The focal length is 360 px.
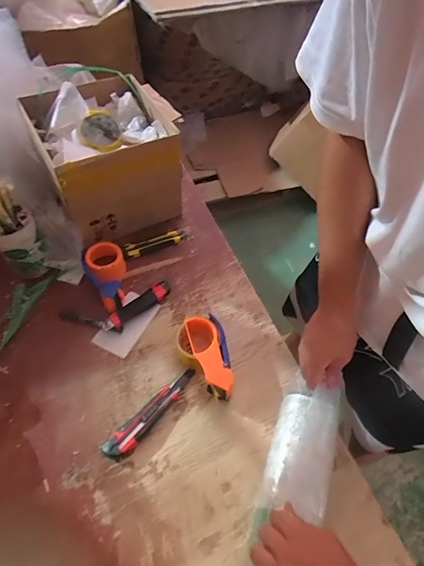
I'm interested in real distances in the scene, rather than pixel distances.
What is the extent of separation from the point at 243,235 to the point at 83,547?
156.0 cm

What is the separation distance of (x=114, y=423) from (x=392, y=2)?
65.6cm

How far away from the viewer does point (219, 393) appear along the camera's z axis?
2.051ft

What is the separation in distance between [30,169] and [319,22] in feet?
2.303

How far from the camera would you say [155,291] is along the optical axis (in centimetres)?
76.5

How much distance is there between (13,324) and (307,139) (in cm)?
164.2

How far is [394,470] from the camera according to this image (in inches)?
49.37

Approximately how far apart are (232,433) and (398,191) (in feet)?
1.534

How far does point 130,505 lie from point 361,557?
0.352 meters

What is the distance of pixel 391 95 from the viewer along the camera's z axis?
1.033ft

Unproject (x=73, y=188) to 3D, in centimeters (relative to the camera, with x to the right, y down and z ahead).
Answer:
(-25.3, -17.4, 66.6)

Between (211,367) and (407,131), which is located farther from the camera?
(211,367)

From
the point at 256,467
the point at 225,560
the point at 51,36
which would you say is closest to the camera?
the point at 225,560

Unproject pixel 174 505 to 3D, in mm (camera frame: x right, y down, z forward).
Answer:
(-56, 336, 563)

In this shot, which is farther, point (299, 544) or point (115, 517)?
point (115, 517)

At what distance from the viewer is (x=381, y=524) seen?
0.555 meters

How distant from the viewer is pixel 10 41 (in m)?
0.879

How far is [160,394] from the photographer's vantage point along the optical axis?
64.8cm

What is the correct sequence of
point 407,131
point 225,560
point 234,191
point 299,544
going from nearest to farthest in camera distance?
point 407,131, point 299,544, point 225,560, point 234,191

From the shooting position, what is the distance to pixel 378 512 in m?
0.561

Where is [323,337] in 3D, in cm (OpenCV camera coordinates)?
(16.5, 7.9, 52.7)

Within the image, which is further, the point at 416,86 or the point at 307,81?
the point at 307,81

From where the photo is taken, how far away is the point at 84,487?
0.582 meters
